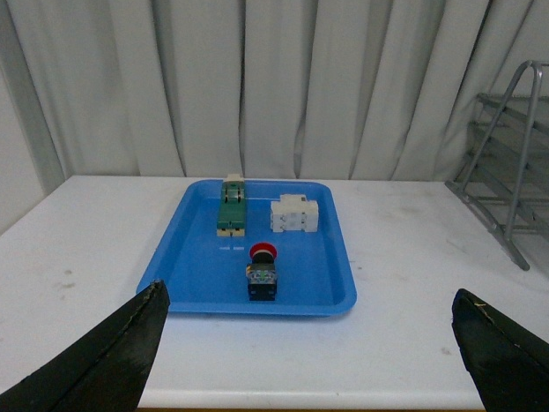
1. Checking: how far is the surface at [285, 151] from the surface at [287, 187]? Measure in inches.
roughly 3.0 inches
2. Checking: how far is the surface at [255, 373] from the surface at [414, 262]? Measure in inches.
roughly 11.7 inches
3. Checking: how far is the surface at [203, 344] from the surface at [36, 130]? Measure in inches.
roughly 21.5 inches
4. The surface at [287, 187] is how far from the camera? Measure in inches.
roughly 27.0 inches
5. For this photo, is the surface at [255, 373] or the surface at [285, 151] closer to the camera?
the surface at [255, 373]
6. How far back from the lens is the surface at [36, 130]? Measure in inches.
roughly 26.1 inches
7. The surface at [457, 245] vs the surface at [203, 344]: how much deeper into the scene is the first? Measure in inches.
roughly 6.7 inches
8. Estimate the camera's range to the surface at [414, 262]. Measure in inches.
roughly 20.9 inches
